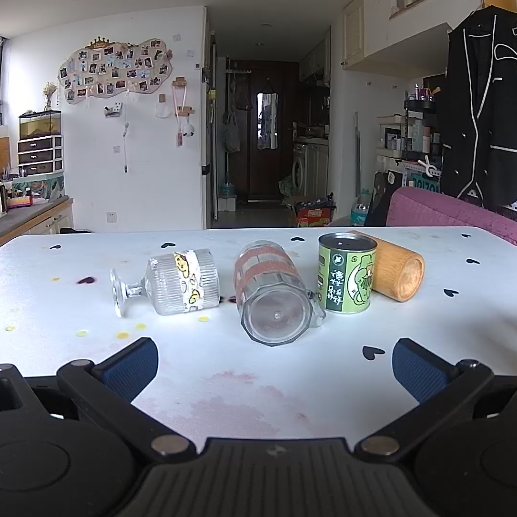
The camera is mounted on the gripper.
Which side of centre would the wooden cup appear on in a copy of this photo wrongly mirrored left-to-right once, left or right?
left

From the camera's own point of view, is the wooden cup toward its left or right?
right

